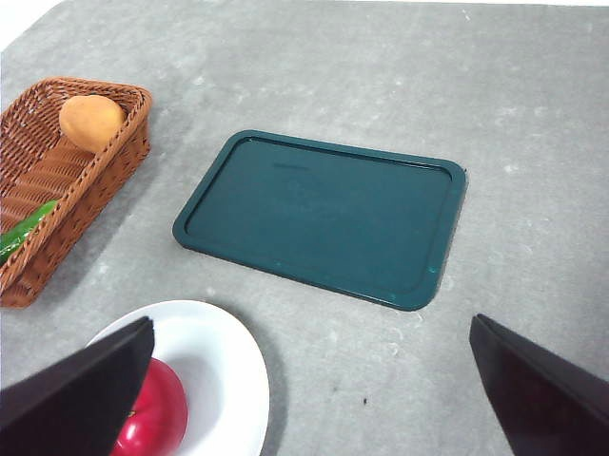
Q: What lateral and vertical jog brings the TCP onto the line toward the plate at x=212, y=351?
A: 8.4 cm left, then 15.8 cm down
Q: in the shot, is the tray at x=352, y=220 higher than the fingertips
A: yes
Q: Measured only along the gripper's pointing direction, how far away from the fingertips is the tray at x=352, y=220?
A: 28.3 cm
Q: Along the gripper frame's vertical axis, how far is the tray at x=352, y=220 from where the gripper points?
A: 7.2 cm down
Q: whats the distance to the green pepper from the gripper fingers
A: 43.0 cm
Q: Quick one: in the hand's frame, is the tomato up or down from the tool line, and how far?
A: 15.8 cm down
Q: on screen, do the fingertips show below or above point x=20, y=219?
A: below
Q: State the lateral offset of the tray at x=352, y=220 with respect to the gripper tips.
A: 3.9 cm right
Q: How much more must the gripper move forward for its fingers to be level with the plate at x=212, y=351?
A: 19.6 cm
